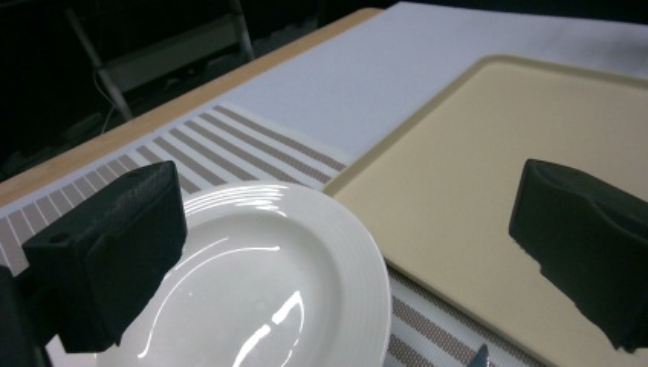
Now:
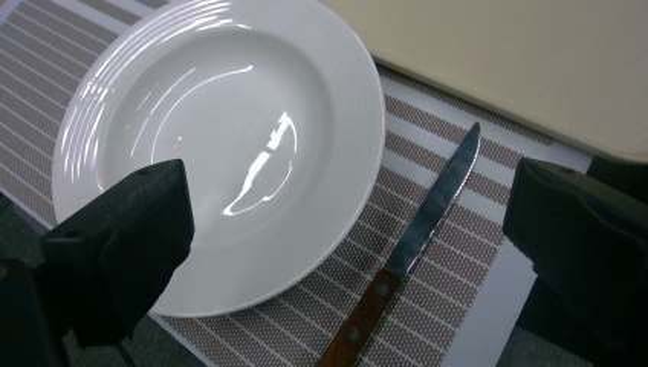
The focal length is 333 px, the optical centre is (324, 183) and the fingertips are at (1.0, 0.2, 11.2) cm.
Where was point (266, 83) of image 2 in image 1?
[287, 264]
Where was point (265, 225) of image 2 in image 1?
out of view
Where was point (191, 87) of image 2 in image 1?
[219, 253]
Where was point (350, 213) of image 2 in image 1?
out of view
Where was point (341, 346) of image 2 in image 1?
out of view
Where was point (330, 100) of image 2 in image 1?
[342, 291]
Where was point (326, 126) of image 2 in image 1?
[333, 315]
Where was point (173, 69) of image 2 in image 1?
[210, 234]
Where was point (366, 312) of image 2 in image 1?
out of view
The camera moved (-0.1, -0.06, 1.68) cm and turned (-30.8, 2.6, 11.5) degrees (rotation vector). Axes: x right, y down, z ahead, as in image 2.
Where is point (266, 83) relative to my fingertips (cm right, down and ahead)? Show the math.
Same point in image 1: (287, 264)
Lens distortion: small
Without the rotation = (287, 264) rotated by (30.8, -2.6, -11.5) degrees = (270, 89)
Disparity in y = 89 - 83 = 6 px, too small to triangulate
Estimated depth ≈ 23.1 cm
Right of the camera = (x - centre x) × depth / focal length = (266 - 324) × 23.1 / 333 = -4.0 cm
Down from the camera = (y - centre y) × depth / focal length = (83 - 183) × 23.1 / 333 = -6.9 cm
Offset = (right, down, depth) - fingertips = (-4.0, -6.9, 23.1) - (1.0, 0.2, 11.2) = (-5.0, -7.1, 11.9) cm
Would the fingertips close on that exact spot? no
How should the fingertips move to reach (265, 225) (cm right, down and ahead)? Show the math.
Same point in image 1: out of view, so can't triangulate
Estimated depth ≈ 19.8 cm
Right of the camera = (x - centre x) × depth / focal length = (265 - 324) × 19.8 / 333 = -3.5 cm
Down from the camera = (y - centre y) × depth / focal length = (225 - 183) × 19.8 / 333 = 2.5 cm
Offset = (right, down, depth) - fingertips = (-3.5, 2.5, 19.8) - (1.0, 0.2, 11.2) = (-4.5, 2.3, 8.6) cm
Would the fingertips close on that exact spot? no
